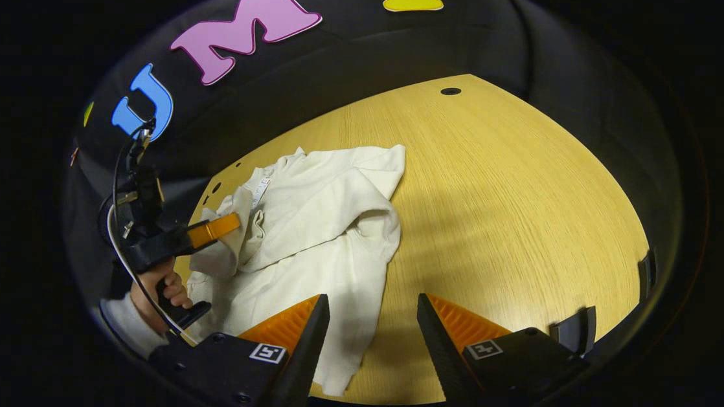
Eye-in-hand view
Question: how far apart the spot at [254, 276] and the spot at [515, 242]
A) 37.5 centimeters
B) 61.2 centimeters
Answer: A

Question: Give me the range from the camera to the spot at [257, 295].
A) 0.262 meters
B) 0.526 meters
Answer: A

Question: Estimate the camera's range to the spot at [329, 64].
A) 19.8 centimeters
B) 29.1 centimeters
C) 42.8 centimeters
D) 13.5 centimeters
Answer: C

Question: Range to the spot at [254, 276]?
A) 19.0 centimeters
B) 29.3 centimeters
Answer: B

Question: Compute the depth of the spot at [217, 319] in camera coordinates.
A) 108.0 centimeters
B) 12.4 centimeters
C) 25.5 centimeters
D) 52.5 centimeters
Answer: C

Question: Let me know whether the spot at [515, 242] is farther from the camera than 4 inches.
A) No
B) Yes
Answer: B

